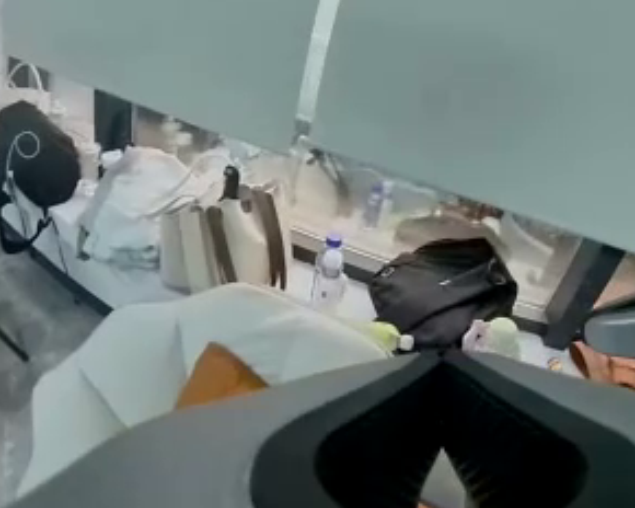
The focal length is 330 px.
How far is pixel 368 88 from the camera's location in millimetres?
664

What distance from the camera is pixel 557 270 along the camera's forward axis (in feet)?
2.782

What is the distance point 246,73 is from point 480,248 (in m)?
0.763

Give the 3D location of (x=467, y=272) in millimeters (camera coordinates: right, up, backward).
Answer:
(387, -60, -823)

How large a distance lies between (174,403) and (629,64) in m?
1.181

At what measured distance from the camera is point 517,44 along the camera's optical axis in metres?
0.482

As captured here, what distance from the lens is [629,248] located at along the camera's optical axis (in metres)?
0.561

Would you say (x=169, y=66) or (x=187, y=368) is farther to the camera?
(x=169, y=66)

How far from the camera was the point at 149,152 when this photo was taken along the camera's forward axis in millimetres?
971

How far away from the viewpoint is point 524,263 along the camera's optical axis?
917mm

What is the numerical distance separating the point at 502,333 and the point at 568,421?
2.419 ft

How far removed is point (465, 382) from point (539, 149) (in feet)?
2.210

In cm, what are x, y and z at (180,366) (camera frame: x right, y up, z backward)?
(-29.0, -23.4, -72.4)

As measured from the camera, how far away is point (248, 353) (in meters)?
0.689

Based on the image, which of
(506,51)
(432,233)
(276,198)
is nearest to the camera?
(506,51)

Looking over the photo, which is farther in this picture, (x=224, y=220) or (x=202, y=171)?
(x=202, y=171)

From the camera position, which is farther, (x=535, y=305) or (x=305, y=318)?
(x=535, y=305)

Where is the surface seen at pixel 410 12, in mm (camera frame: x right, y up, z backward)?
(156, 491, -547)

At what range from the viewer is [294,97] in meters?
0.743

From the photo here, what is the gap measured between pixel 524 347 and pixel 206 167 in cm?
113.5

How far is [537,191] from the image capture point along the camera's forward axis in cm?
60.4

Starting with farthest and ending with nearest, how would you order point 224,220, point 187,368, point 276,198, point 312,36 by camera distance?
point 276,198 > point 224,220 > point 187,368 > point 312,36

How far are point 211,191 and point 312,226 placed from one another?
41.9cm
